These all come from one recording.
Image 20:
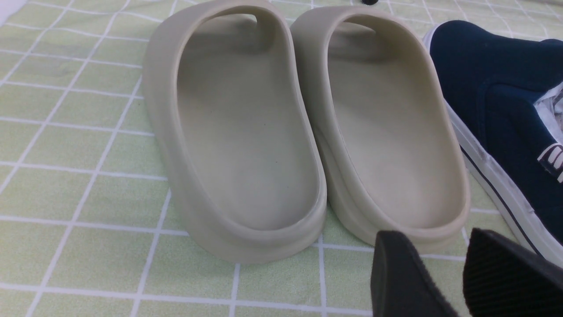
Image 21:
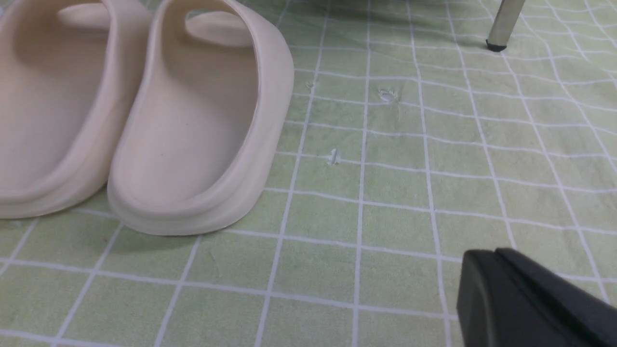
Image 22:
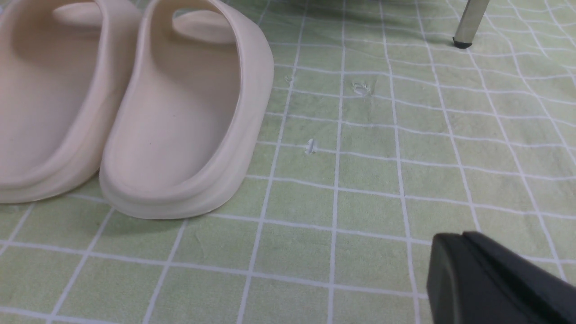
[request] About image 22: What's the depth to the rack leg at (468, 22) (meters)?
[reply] From the lens, the rack leg at (468, 22) is about 0.461 m away.
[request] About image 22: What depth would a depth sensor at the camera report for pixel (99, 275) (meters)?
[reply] The picture puts pixel (99, 275) at a depth of 0.233 m.
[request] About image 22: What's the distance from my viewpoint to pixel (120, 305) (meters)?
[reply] The camera is separated from pixel (120, 305) by 0.222 m.
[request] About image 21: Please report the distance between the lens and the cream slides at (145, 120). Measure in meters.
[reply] The scene depth at the cream slides at (145, 120) is 0.295 m.
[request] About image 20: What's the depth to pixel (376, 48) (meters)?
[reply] The estimated depth of pixel (376, 48) from the camera is 0.337 m.
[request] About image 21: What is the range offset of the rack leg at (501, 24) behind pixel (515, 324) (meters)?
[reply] Compared with pixel (515, 324), the rack leg at (501, 24) is farther from the lens by 0.376 m.
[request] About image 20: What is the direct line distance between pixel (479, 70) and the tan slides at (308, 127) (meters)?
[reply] The real-world distance between pixel (479, 70) and the tan slides at (308, 127) is approximately 0.190 m.
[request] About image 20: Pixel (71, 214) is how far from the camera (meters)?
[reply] The picture puts pixel (71, 214) at a depth of 0.264 m.
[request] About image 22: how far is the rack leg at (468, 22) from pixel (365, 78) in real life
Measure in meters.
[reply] As the crow flies, pixel (365, 78) to the rack leg at (468, 22) is 0.153 m.
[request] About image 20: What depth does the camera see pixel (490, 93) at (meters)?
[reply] The picture puts pixel (490, 93) at a depth of 0.342 m.
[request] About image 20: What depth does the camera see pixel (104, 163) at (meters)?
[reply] The camera sees pixel (104, 163) at a depth of 0.297 m.
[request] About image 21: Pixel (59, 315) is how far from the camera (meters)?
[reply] The picture puts pixel (59, 315) at a depth of 0.224 m.
